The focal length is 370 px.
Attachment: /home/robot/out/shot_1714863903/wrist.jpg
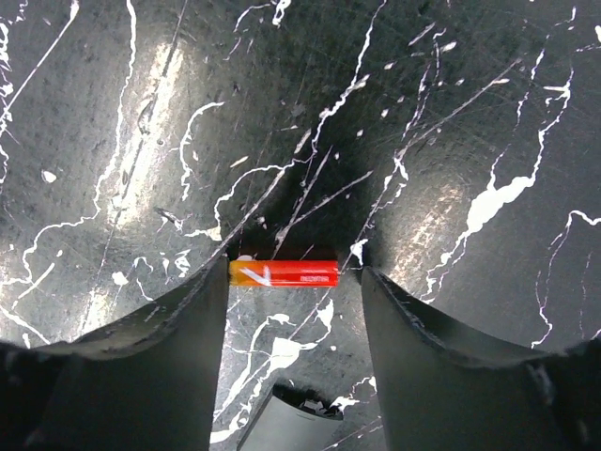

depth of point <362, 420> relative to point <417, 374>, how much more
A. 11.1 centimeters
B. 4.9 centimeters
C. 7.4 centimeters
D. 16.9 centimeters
A
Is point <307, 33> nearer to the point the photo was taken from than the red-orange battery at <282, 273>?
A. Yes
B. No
A
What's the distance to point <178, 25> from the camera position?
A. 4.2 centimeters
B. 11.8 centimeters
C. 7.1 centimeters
B
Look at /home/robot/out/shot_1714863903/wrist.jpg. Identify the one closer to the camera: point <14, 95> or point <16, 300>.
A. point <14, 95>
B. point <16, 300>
A
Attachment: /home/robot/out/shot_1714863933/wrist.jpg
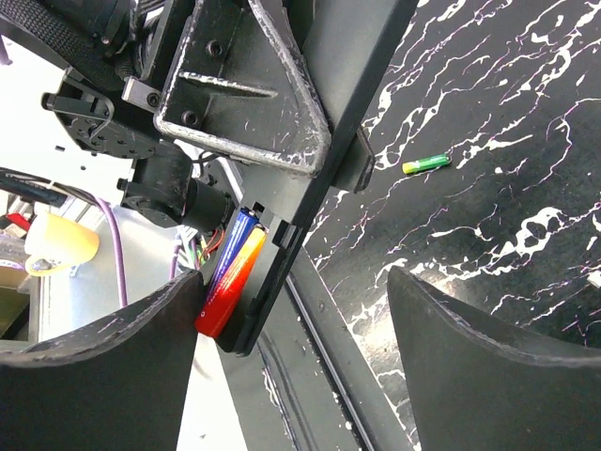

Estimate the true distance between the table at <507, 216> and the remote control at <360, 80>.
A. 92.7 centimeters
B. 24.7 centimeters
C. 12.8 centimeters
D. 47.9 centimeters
B
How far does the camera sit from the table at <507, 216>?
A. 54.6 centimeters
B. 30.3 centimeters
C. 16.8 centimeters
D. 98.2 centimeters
B
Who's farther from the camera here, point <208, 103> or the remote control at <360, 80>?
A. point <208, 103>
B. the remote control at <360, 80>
A
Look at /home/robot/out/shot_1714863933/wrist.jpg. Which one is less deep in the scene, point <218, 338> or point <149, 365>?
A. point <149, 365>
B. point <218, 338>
A
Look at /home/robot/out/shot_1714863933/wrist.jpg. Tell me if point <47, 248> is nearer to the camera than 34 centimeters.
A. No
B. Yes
A
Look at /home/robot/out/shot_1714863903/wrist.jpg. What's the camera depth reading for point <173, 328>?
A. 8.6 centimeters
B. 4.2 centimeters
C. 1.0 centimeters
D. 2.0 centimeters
A
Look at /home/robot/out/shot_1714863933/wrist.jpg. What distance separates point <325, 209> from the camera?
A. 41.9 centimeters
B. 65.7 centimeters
A
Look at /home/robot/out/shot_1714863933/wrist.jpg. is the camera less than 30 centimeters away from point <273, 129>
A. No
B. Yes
B
